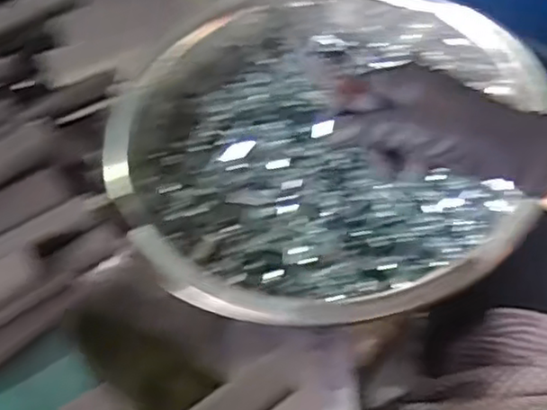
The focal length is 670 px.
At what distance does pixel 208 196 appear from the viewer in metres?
0.598

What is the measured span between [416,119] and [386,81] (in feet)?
0.126

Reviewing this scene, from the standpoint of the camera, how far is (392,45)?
0.701 meters

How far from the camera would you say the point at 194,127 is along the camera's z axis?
677mm

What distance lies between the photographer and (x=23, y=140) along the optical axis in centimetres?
47.2

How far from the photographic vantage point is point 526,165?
1.367ft

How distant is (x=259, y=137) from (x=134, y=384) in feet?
0.823

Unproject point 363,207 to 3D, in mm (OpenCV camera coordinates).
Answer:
(81, 2, 592)

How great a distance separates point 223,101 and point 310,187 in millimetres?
148

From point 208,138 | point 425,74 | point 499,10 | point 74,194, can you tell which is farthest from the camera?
point 499,10

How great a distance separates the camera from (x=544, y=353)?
0.514 metres

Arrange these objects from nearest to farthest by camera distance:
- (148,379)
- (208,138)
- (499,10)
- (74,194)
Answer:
(74,194) < (148,379) < (208,138) < (499,10)

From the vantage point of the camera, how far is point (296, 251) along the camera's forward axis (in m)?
0.573

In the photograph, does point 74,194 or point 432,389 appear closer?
point 74,194

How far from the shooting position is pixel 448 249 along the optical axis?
57.8 centimetres

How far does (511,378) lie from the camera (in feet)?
1.680

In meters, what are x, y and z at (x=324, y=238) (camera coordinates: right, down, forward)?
(0.044, 0.029, 0.578)

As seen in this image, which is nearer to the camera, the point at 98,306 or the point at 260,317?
the point at 260,317

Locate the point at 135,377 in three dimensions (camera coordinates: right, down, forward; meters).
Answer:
(-0.116, 0.145, 0.569)

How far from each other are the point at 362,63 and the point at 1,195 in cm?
39.3

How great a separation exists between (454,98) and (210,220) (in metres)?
0.249

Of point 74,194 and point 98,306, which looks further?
point 98,306

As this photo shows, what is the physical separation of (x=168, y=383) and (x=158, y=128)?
269mm
